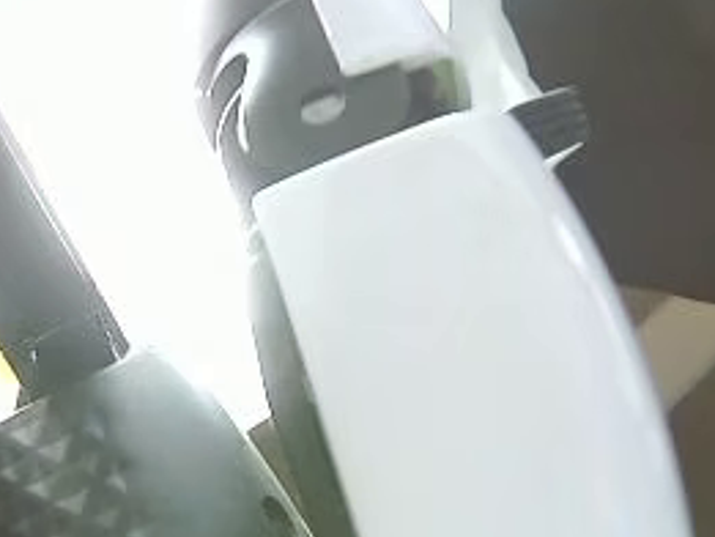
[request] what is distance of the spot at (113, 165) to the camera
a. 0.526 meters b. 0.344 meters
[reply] a
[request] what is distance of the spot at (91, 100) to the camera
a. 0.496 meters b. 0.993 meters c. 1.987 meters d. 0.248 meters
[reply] a
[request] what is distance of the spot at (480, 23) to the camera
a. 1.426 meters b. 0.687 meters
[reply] b
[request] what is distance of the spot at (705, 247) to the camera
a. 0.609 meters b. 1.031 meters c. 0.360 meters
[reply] b
